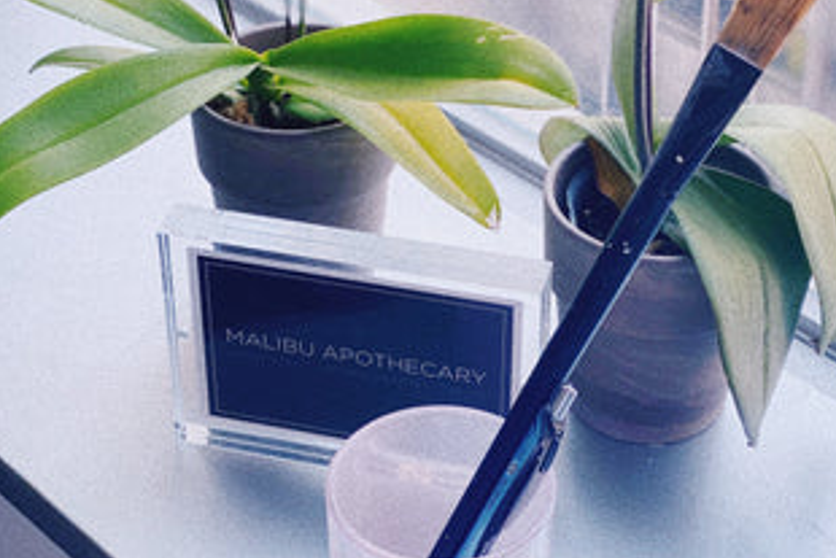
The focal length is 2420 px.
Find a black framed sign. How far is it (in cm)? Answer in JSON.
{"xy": [335, 330], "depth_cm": 102.6}
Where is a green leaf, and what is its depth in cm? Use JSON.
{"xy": [430, 63], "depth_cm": 101.7}
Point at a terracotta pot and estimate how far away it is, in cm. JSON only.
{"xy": [637, 335], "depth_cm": 101.5}
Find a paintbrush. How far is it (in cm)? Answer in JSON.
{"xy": [624, 252], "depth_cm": 88.0}
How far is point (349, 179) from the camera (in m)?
1.085
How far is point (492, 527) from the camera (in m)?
0.921
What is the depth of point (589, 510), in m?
1.062
